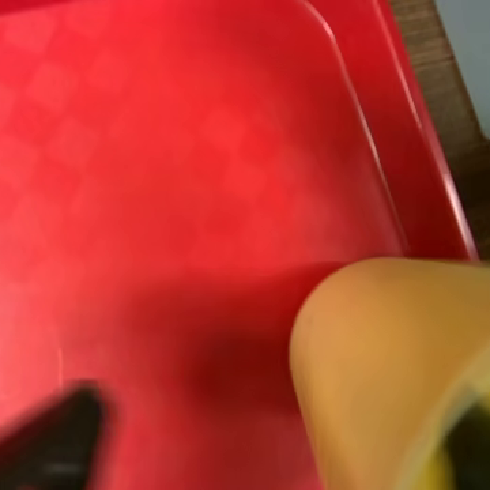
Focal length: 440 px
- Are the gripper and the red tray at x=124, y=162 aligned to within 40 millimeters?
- no
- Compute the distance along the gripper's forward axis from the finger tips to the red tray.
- ~59 millimeters
